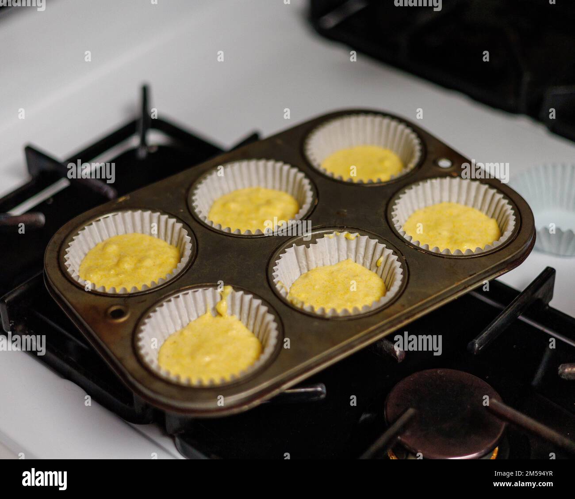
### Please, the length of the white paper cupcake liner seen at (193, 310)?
7.1 cm

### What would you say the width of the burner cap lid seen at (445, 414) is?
5.8 cm

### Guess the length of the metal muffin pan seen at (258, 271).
24.4 cm

